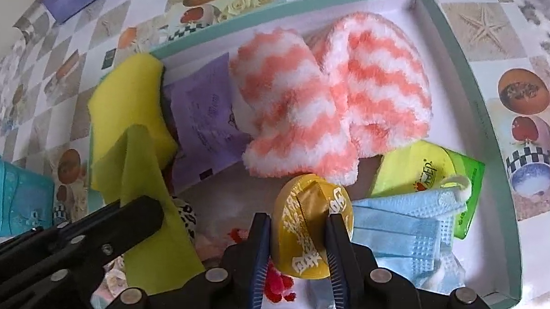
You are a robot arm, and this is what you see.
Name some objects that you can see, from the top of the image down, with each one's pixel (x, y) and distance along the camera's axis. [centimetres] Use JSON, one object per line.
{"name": "pink striped fuzzy cloth", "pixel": [358, 87], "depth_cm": 14.3}
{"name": "yellow sponge", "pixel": [129, 96], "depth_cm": 17.5}
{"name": "purple packet", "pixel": [210, 141], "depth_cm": 16.4}
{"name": "green packet", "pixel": [422, 164], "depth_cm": 14.5}
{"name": "blue face mask", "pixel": [410, 235], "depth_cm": 12.8}
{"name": "green cloth", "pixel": [167, 259], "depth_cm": 11.6}

